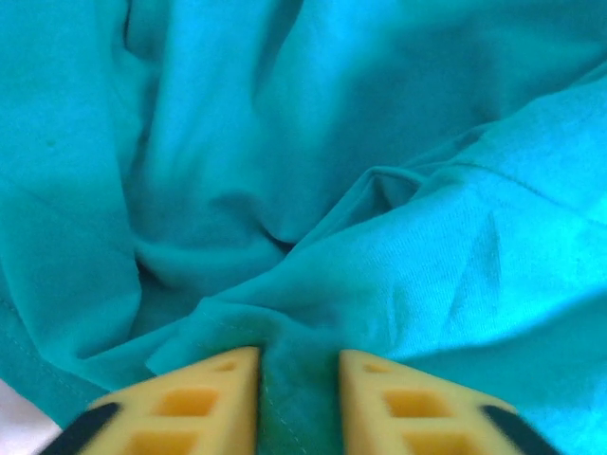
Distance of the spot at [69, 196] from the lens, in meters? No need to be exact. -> around 0.08 m
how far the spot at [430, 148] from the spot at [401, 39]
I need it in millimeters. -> around 34 mm
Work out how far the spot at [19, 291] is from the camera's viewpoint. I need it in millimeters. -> around 87 mm
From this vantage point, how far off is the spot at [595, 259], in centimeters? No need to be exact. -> around 9 cm
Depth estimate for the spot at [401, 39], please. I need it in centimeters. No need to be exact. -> around 11 cm
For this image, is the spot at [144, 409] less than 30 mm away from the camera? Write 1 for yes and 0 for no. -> 0
